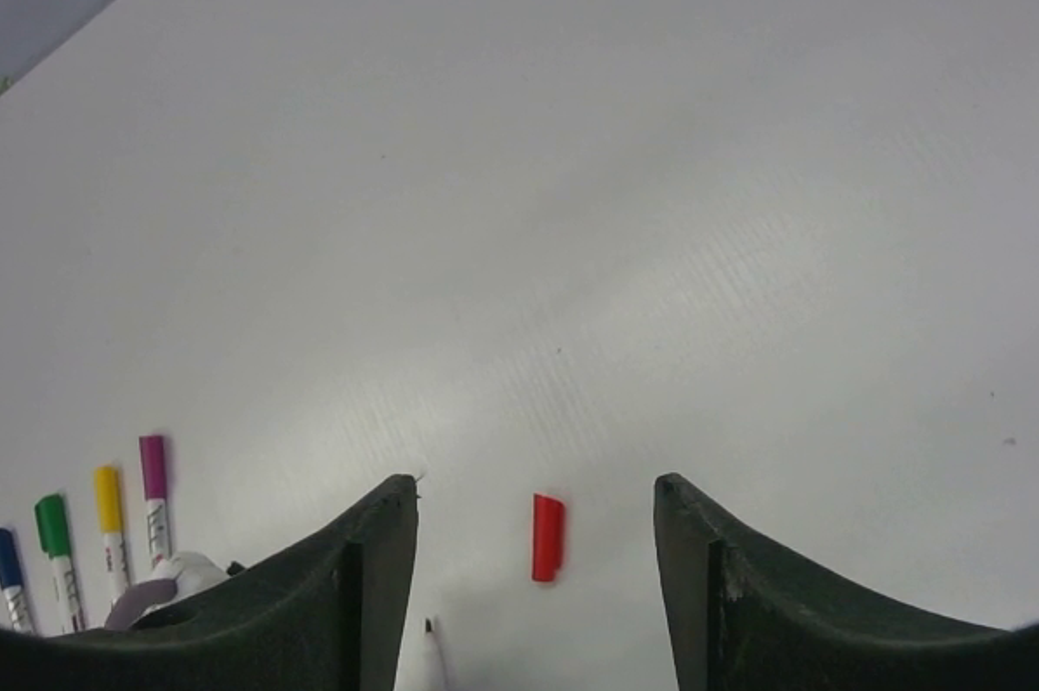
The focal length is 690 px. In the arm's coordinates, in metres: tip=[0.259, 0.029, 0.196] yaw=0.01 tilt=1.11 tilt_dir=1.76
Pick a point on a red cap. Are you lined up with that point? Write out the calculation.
Red cap: pixel (549, 511)
Spot straight below the gripper: (674, 518)
Error right in the picture ≈ -0.059 m
Error up in the picture ≈ 0.005 m
Picture right, in the arm's axes = (cos(yaw), sin(yaw)) = (cos(0.01), sin(0.01)) = (1.000, 0.010)
Picture up, in the arm's axes = (-sin(yaw), cos(yaw)) = (-0.010, 1.000)
Move = error right · picture right + error up · picture up = -0.059 · (1.000, 0.010) + 0.005 · (-0.010, 1.000) = (-0.059, 0.004) m
Target = tip + move = (0.259, 0.029) + (-0.059, 0.004) = (0.200, 0.033) m
Distance to move = √((-0.059)² + 0.004²) = 0.059 m
Lined up (within 0.02 m)? 0.059 ≥ 0.02, so no
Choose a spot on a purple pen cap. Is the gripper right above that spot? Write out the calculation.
Purple pen cap: pixel (152, 447)
Spot straight below the gripper: (674, 518)
Error right in the picture ≈ -0.314 m
Error up in the picture ≈ 0.048 m
Picture right, in the arm's axes = (cos(yaw), sin(yaw)) = (cos(0.01), sin(0.01)) = (1.000, 0.010)
Picture up, in the arm's axes = (-sin(yaw), cos(yaw)) = (-0.010, 1.000)
Move = error right · picture right + error up · picture up = -0.314 · (1.000, 0.010) + 0.048 · (-0.010, 1.000) = (-0.314, 0.045) m
Target = tip + move = (0.259, 0.029) + (-0.314, 0.045) = (-0.055, 0.074) m
Distance to move = √((-0.314)² + 0.045²) = 0.317 m
Lined up (within 0.02 m)? 0.317 ≥ 0.02, so no
